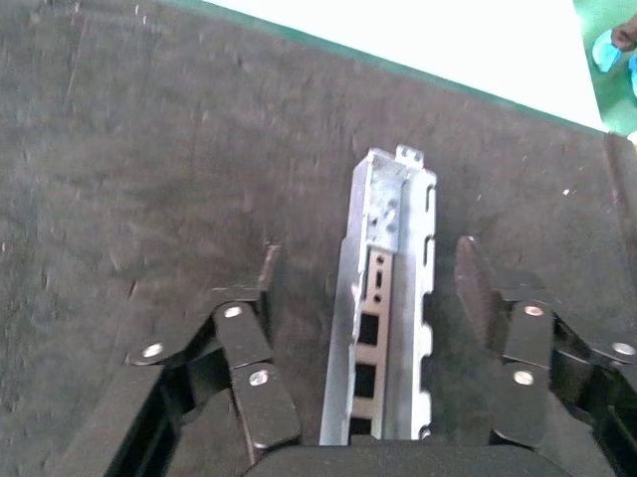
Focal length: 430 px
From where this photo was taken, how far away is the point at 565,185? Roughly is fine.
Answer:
The estimated depth of the point at 565,185 from the camera is 262 mm.
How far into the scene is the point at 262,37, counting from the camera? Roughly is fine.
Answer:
The point at 262,37 sits 208 mm from the camera.
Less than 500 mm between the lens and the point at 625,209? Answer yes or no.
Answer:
yes
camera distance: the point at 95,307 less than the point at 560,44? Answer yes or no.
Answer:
yes
